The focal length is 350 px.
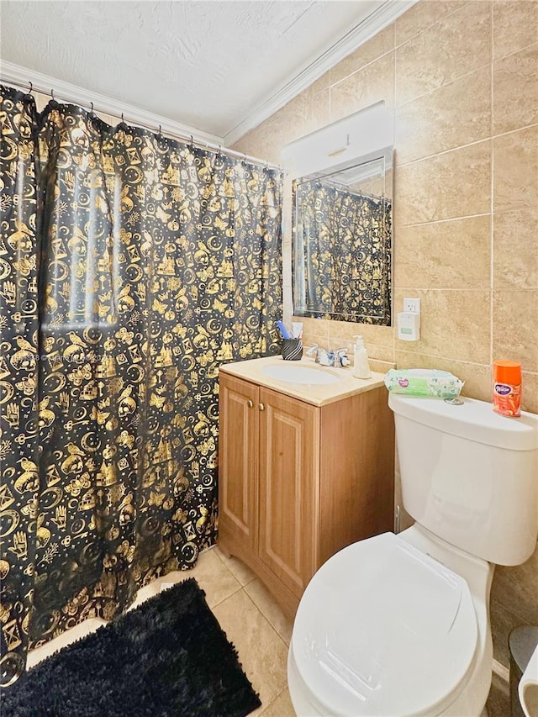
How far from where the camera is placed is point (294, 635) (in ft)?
2.84

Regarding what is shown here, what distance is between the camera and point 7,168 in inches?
46.1

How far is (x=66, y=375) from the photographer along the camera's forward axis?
135 centimetres

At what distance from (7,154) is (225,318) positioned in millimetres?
995

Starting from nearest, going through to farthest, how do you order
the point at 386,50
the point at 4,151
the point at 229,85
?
the point at 4,151, the point at 386,50, the point at 229,85

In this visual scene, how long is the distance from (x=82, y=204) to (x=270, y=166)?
3.17ft

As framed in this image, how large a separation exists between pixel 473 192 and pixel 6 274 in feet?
5.28

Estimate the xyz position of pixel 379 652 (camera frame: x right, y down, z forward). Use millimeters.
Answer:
(254, 675, 801)

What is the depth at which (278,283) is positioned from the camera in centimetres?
193

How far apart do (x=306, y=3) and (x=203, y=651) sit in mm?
2425

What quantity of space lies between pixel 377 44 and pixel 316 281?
0.99m

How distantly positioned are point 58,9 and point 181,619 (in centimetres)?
240

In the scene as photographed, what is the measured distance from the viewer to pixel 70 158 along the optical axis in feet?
4.22

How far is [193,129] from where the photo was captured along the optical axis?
85.7 inches

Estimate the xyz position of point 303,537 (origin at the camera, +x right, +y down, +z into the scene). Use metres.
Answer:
(0.13, 0.66, 1.30)

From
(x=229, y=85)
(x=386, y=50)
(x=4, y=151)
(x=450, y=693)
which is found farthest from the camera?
(x=229, y=85)

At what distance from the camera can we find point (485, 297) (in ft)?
3.87

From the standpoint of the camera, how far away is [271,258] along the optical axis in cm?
190

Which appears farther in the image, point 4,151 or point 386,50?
point 386,50

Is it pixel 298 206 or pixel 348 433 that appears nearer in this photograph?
pixel 348 433

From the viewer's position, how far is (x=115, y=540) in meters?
1.49

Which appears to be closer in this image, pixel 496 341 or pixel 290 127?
pixel 496 341

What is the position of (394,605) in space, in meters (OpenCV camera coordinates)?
(0.33, 0.65, 0.92)
